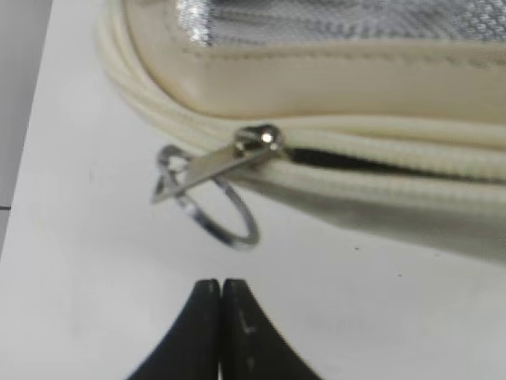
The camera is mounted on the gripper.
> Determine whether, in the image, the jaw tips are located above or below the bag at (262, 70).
below
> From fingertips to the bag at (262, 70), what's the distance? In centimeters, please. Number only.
6.6
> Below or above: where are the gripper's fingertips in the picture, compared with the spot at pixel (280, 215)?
below
